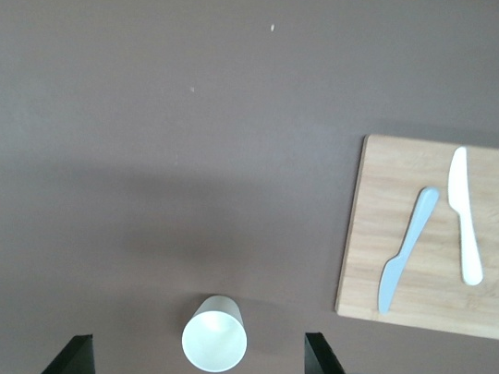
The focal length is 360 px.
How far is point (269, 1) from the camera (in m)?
0.447
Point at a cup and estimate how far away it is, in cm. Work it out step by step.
Location: (213, 336)
Edge pixels: (214, 295), (214, 371)
Apparent size = 371 − 295 = 76 px
Actual size ≈ 9.4 cm
Distance = focal length × actual size ÷ apparent size = 360 × 9.4 ÷ 76 = 44.5 cm
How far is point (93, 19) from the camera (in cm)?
46.5
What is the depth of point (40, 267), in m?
0.509
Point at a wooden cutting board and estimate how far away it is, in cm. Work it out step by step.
Location: (433, 299)
Edge pixels: (425, 327), (452, 144)
Apparent size = √((452 − 425)² + (327 − 144)²) = 185 px
Actual size ≈ 23.9 cm
Distance = focal length × actual size ÷ apparent size = 360 × 23.9 ÷ 185 = 46.5 cm
